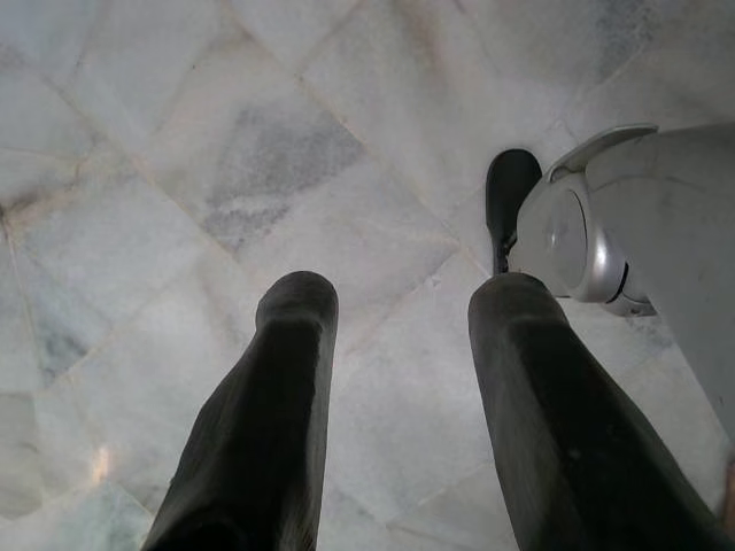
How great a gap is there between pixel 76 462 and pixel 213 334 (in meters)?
0.36

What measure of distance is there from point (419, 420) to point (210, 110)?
50.7cm

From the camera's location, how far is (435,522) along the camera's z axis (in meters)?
0.69

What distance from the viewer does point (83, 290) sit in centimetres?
70.4

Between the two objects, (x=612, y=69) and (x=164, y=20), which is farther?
(x=164, y=20)

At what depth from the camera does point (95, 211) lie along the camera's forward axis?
0.67 meters

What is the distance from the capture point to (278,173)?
616 millimetres

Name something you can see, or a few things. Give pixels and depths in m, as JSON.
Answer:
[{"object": "marble floor", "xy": [230, 161], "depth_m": 0.624}]

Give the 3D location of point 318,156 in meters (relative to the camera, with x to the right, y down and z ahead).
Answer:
(-0.065, -0.153, 0.603)

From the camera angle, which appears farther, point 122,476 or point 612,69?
point 122,476

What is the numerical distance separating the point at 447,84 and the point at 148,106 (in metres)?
0.39

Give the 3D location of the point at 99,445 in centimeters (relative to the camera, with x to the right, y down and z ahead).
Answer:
(-44.1, 27.9, 76.4)

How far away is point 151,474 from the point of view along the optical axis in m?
0.76

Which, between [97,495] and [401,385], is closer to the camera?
[401,385]

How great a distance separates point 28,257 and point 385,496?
0.65m

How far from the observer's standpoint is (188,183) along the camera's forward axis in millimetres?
640

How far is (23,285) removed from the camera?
0.72 metres

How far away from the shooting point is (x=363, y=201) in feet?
1.99
